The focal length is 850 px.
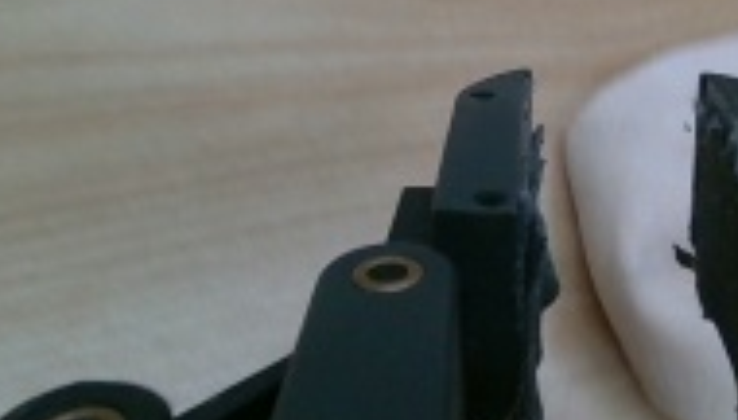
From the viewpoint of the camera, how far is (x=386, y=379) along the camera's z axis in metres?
0.063

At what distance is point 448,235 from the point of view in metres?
0.078

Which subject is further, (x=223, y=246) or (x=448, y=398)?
(x=223, y=246)

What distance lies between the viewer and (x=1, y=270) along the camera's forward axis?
12.4 centimetres

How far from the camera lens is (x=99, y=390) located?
6.9 centimetres

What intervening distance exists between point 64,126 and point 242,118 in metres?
0.026

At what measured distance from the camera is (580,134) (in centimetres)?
15.4

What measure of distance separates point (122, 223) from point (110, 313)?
13mm

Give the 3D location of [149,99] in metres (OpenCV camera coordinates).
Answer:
(-0.034, -0.018, 0.140)

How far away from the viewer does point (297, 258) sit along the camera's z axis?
0.434 ft

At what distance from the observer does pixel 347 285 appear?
7.4cm

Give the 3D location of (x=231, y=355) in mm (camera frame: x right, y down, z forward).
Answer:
(-18, 20, 124)

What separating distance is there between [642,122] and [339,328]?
0.356ft

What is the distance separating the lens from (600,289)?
140 mm

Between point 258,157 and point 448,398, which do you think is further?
point 258,157

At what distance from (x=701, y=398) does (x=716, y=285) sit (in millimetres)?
53

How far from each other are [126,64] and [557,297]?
0.079 metres

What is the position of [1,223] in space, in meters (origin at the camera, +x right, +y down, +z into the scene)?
(-0.049, 0.001, 0.127)

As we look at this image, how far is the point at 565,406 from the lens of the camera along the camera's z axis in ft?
0.423

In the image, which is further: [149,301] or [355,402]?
[149,301]

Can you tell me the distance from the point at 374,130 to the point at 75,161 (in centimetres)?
4.5

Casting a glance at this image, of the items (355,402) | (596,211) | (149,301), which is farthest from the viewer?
(596,211)

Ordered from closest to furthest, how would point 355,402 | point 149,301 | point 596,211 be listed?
1. point 355,402
2. point 149,301
3. point 596,211
